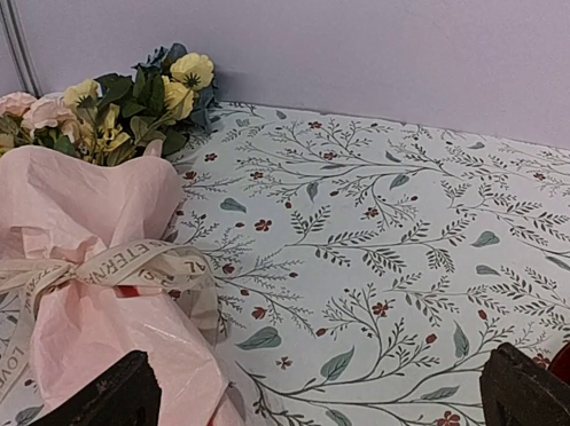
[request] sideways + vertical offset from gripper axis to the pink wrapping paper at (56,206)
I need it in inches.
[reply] left 8.3, down 2.0
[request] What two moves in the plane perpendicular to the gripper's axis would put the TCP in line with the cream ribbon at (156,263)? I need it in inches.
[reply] left 4.3, down 2.9
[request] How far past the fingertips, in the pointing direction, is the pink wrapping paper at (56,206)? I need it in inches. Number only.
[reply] 6.7
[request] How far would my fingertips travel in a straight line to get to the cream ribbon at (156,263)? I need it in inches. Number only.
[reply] 7.5
